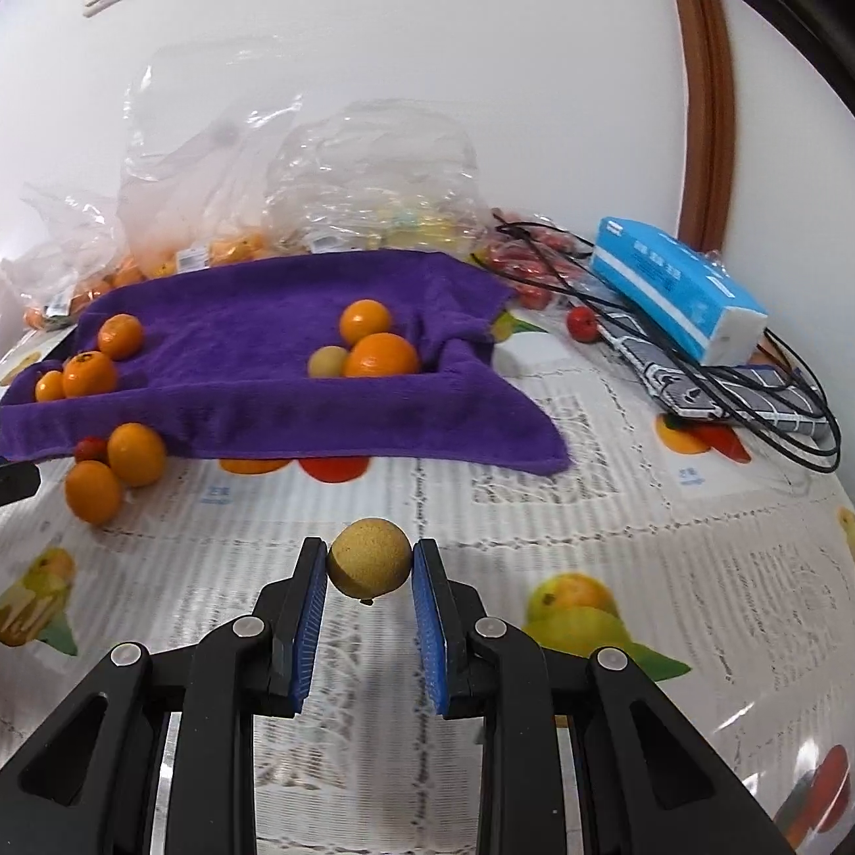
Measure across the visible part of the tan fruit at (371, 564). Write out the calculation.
Real size ~ 2.3 cm
Edge pixels: (348, 525), (389, 593)
Size in pixels = sqrt((389 - 348)**2 + (593 - 525)**2) = 79 px
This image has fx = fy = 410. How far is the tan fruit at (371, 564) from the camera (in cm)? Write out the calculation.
Distance = focal length * real size / size in pixels = 410 * 2.3 / 79 = 11.9 cm
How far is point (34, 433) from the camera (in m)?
0.20
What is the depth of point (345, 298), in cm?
33.0
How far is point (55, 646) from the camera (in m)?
0.12
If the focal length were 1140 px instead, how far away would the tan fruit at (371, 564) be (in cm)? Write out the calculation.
Distance = focal length * real size / size in pixels = 1140 * 2.3 / 79 = 33.2 cm
